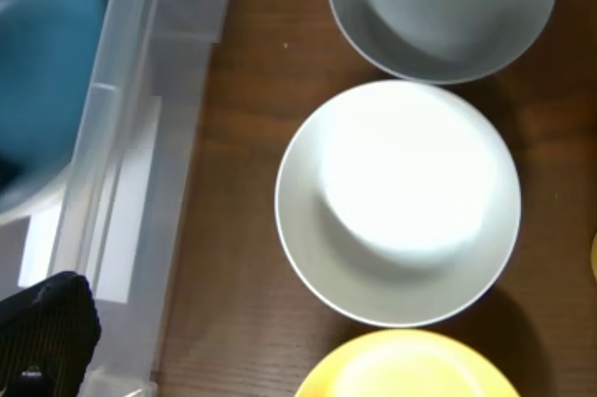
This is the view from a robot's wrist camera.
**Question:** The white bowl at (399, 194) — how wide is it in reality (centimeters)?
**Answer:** 11.9 centimeters

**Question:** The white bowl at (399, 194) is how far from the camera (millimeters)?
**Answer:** 304 millimeters

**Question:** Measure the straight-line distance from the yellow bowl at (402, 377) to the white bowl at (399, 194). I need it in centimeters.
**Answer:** 9.8 centimeters

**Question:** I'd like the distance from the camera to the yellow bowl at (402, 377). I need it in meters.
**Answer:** 0.287 meters

